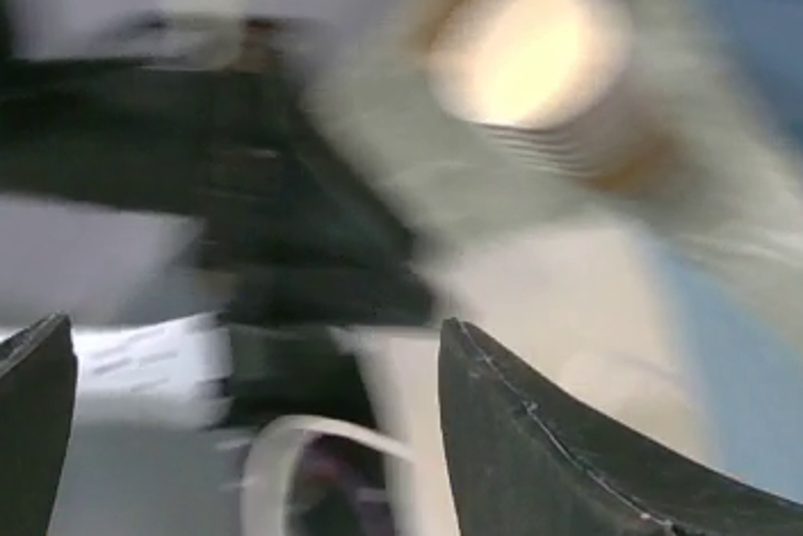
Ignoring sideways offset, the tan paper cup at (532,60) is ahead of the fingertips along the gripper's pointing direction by 0.30 m.
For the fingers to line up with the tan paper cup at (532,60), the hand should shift 0.14 m right.
